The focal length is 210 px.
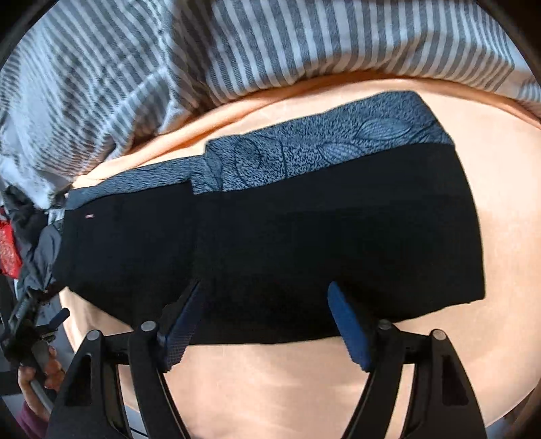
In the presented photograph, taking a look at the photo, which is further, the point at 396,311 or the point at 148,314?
the point at 148,314

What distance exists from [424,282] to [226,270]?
0.518 ft

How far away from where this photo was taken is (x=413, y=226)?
122 mm

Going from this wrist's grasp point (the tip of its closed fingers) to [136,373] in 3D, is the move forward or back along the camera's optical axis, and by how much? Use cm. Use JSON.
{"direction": "back", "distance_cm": 8.5}

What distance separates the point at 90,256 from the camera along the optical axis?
223mm

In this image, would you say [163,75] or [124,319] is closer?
[163,75]

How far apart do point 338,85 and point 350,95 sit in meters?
0.017

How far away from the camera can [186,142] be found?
21.3cm

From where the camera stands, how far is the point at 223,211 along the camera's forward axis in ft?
0.609

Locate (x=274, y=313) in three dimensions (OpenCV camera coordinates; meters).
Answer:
(0.006, 0.065, 0.149)

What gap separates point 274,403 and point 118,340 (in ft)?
0.491

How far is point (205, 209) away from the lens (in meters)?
0.193

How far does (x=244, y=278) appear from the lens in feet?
0.535

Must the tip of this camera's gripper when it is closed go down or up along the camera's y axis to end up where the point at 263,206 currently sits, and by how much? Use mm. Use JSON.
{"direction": "up", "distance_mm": 55}

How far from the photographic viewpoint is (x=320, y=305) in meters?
0.139

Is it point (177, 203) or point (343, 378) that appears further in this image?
point (177, 203)

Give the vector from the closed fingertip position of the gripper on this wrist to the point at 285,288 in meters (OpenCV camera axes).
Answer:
(0.013, 0.008, 0.021)

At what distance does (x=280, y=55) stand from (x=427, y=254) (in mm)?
188

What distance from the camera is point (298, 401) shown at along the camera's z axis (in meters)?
0.131

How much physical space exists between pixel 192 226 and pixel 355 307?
160 millimetres

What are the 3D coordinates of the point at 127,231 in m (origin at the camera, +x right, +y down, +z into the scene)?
(-0.167, 0.003, 0.209)

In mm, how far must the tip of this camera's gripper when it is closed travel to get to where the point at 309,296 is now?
35

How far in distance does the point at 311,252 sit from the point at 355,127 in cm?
10.3

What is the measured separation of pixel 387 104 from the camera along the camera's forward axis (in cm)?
12.4

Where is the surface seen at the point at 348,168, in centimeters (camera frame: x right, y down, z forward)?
(6.3, -4.6, 14.5)
